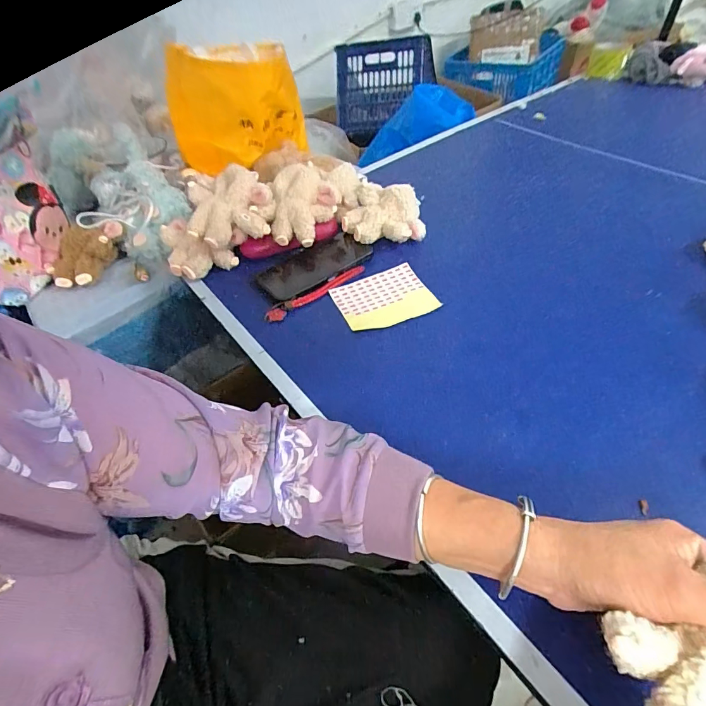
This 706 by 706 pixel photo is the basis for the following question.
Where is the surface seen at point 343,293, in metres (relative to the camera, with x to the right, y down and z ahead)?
(-0.012, -0.079, 0.552)

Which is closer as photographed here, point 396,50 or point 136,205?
point 136,205

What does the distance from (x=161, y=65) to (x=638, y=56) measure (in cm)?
111.7

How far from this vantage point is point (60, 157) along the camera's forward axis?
74.8 centimetres

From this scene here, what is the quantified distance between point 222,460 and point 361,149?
1.35m

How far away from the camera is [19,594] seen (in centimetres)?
19.1

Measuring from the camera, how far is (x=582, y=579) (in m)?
0.24

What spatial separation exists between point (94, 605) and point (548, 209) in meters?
0.73

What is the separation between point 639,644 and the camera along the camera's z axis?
21.3cm

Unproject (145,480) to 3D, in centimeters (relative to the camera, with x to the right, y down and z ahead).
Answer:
(-12.8, 7.9, 25.4)

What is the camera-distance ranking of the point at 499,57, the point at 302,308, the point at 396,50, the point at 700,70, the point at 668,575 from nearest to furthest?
1. the point at 668,575
2. the point at 302,308
3. the point at 700,70
4. the point at 396,50
5. the point at 499,57

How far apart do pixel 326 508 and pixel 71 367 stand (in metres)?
0.20

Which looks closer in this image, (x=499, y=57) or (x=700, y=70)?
(x=700, y=70)

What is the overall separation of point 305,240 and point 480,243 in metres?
0.27

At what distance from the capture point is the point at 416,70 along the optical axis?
1434 mm

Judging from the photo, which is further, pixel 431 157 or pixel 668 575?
pixel 431 157

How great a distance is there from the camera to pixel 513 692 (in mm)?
670

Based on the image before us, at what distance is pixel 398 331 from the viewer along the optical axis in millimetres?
501

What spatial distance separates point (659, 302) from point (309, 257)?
1.483 feet

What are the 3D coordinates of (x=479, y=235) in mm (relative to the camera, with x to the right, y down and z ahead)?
(200, -186, 651)

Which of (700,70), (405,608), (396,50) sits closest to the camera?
(405,608)

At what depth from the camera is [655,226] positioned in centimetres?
59.6

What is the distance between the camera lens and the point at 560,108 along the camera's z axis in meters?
0.94
